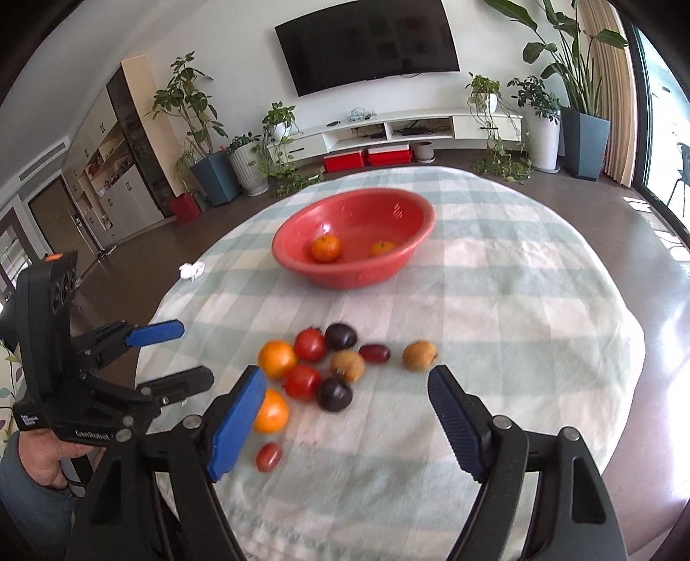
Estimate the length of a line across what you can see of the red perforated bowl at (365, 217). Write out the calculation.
True size ≈ 17.4 cm
Edge pixels: (276, 259), (435, 219)
Apparent size = √((435 − 276)² + (259 − 219)²) = 164 px
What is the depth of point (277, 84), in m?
1.670
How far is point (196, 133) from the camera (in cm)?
183.4
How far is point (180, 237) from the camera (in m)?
2.156
